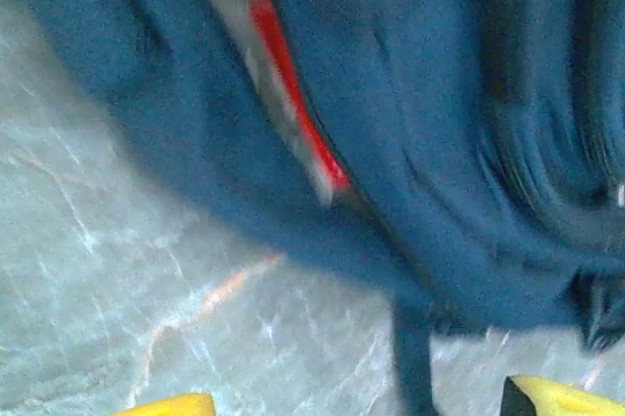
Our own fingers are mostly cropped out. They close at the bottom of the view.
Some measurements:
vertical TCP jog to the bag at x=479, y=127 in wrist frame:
up by 2.0 cm
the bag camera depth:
17.5 cm
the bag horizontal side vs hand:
right
